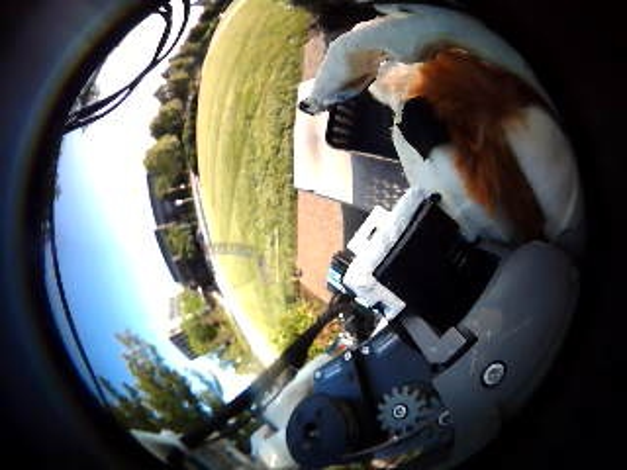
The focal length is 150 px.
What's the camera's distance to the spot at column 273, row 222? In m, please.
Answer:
2.256
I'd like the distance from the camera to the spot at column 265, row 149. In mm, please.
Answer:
1861
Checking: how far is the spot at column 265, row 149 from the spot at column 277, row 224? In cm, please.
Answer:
108.8
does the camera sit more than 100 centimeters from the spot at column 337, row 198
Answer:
No
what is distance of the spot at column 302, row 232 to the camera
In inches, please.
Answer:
70.9
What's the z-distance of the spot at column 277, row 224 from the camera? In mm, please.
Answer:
2174
